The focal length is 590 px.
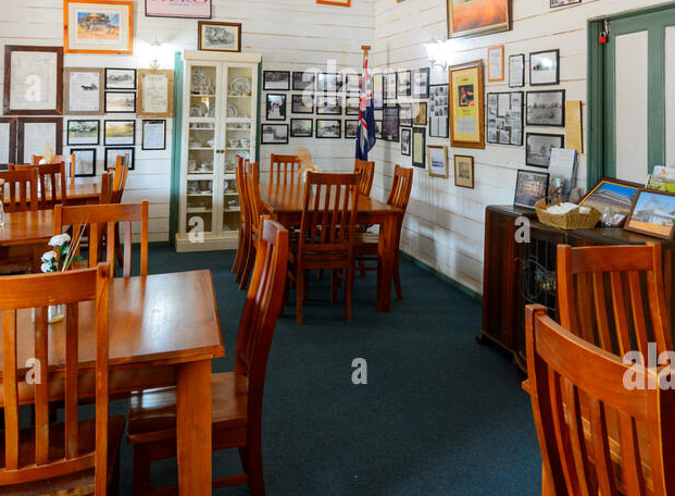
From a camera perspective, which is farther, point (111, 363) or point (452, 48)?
point (452, 48)

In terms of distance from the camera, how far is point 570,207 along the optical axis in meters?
3.30

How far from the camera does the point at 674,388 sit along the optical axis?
93 centimetres

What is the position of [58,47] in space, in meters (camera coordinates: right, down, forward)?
(-2.90, -2.11, 5.95)

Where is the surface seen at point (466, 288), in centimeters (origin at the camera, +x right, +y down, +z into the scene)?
(111, 30, 512)

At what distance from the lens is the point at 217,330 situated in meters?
2.01

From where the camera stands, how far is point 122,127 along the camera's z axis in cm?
629

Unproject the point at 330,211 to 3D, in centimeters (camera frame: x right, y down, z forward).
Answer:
(-4, -31, 452)

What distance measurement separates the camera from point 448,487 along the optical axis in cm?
258

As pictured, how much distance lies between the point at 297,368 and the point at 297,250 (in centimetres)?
99

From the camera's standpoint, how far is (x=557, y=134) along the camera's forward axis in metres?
3.86

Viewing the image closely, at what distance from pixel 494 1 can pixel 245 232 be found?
286cm

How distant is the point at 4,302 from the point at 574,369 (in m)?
1.26

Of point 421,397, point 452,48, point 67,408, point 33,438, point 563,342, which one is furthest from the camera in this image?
point 452,48

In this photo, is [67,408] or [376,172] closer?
[67,408]

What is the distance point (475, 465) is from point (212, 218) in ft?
14.8

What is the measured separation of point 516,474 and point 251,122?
4.82m

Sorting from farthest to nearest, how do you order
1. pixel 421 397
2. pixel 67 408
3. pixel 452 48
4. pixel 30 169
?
pixel 452 48, pixel 30 169, pixel 421 397, pixel 67 408

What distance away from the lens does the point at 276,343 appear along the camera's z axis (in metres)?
4.12

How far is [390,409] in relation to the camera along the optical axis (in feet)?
10.7

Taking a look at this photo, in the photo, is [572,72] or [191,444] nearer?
[191,444]

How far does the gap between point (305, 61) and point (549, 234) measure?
168 inches

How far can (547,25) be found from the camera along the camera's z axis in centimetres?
384
